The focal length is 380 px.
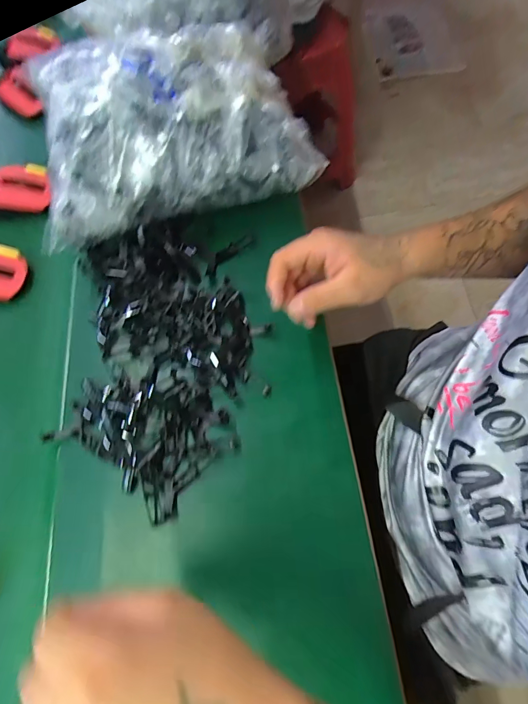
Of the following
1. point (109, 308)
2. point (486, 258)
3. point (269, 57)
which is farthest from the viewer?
point (269, 57)

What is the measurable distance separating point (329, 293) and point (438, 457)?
179mm

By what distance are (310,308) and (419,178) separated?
127.6 cm

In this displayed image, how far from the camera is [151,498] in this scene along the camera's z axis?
0.361m

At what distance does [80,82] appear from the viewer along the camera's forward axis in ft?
1.255

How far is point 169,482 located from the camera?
371 mm

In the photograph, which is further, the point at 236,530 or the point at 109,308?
the point at 109,308

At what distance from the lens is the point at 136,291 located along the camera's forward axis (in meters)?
0.439

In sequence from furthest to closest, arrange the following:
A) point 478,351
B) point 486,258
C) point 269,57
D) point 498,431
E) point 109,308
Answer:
point 269,57
point 109,308
point 486,258
point 478,351
point 498,431

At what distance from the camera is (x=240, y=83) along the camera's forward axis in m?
0.381

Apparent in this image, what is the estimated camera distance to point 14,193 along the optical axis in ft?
1.626

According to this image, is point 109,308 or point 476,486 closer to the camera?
point 476,486

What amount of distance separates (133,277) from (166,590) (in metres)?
0.326

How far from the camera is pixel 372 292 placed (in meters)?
0.350

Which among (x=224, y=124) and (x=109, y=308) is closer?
(x=224, y=124)

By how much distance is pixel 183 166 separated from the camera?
0.406 m

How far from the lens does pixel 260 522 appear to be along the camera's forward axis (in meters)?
0.374

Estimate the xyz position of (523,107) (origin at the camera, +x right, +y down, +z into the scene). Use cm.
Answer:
(88.9, -83.5, 130.6)

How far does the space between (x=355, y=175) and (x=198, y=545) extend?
129.9 cm

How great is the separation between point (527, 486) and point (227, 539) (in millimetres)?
256

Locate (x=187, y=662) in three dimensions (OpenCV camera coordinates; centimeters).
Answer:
(-3.7, 15.0, 18.4)

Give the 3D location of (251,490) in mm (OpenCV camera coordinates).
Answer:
(-13, 139, 383)

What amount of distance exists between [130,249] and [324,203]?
1.018m
